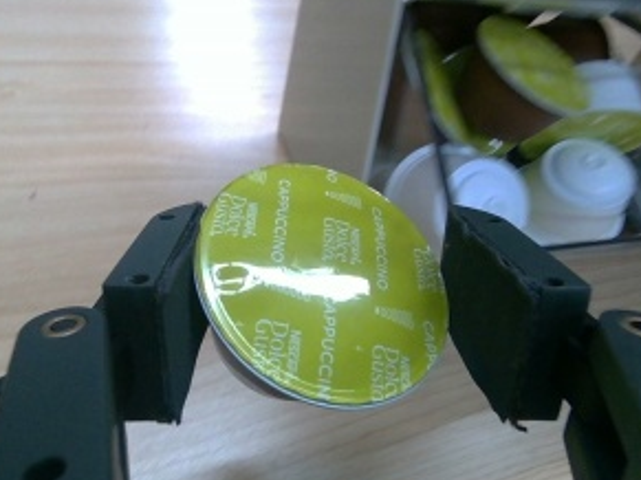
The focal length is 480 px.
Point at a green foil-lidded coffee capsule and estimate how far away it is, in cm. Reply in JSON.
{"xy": [320, 274], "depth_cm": 8.2}
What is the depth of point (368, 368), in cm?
7.8
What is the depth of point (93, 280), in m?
0.21
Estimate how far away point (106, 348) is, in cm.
6.7
